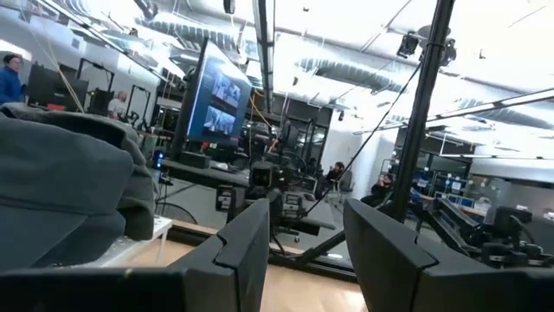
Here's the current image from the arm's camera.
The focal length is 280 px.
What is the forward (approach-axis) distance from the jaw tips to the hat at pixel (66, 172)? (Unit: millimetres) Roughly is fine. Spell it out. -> one hundred eighteen millimetres
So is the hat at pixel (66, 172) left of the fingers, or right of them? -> left
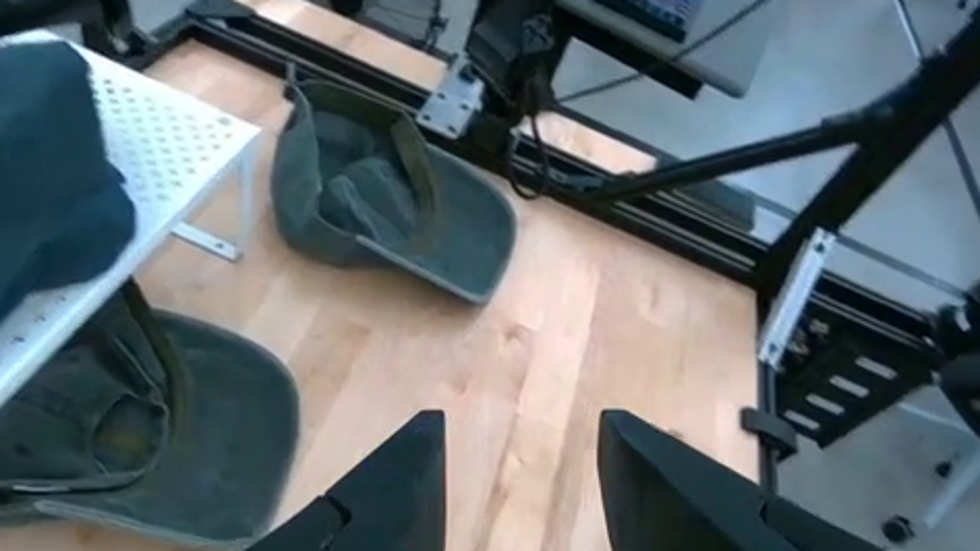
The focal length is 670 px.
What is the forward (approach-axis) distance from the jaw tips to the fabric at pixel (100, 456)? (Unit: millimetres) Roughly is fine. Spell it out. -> two hundred eighty-five millimetres
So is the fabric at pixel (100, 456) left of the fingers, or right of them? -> left
